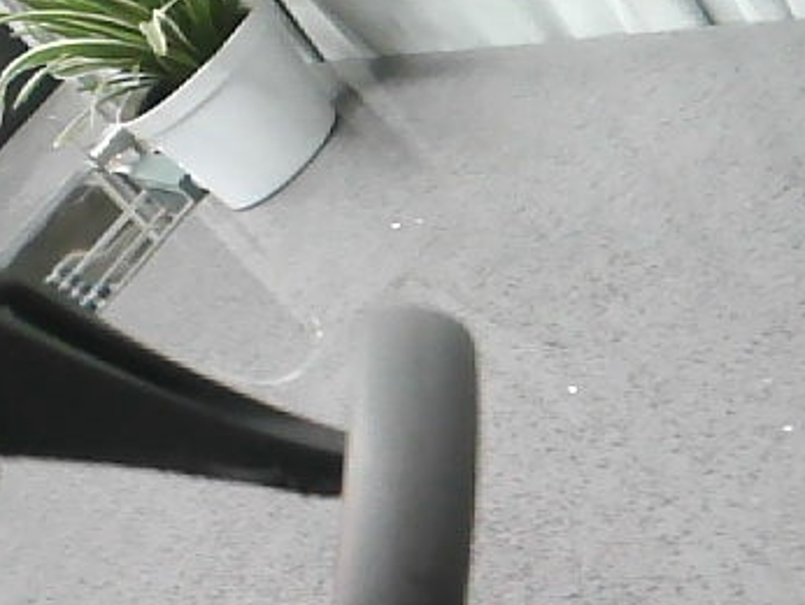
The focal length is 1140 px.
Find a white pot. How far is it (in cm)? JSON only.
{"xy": [245, 124], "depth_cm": 100.7}
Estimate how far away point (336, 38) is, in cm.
114.5
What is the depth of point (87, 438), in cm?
16.0
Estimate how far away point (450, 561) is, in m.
0.096
